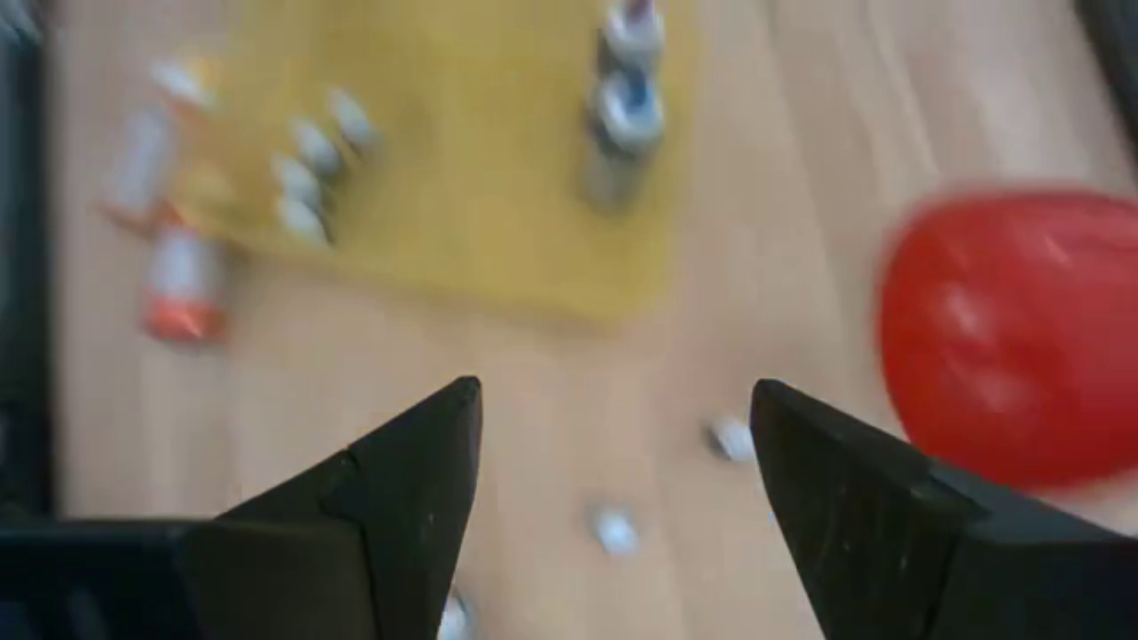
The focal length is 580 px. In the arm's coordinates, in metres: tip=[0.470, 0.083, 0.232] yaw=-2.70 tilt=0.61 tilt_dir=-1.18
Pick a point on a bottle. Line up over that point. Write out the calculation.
Bottle: pixel (626, 127)
Where the gripper would land: (571, 450)
Offset right in the picture ≈ 0.023 m
Offset up in the picture ≈ 0.153 m
Picture right, in the arm's axes = (cos(yaw), sin(yaw)) = (cos(-2.70), sin(-2.70)) = (-0.904, -0.427)
Picture up, in the arm's axes = (-sin(yaw), cos(yaw)) = (0.427, -0.904)
Move = offset right × picture right + offset up × picture up = 0.023 × (-0.904, -0.427) + 0.153 × (0.427, -0.904) = (0.045, -0.148) m
Goal = tip + move = (0.470, 0.083) + (0.045, -0.148) = (0.515, -0.065) m
Length of the move = √(0.045² + (-0.148)²) = 0.155 m
Lined up already (within 0.02 m)? 0.155 ≥ 0.02, so no
